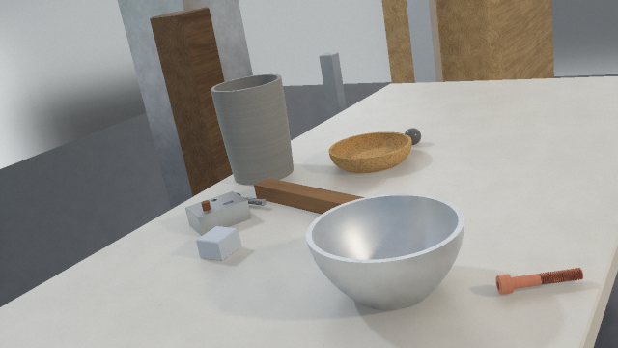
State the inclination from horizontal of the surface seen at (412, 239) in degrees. 58 deg
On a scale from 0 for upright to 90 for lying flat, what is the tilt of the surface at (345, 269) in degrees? 9 deg
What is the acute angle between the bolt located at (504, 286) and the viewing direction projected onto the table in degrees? 87 deg
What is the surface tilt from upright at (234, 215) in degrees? 0 deg
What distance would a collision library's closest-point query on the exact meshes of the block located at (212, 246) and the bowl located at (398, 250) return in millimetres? 132 mm
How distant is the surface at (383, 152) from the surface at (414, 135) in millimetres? 53 mm
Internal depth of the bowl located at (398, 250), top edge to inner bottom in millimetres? 57 mm
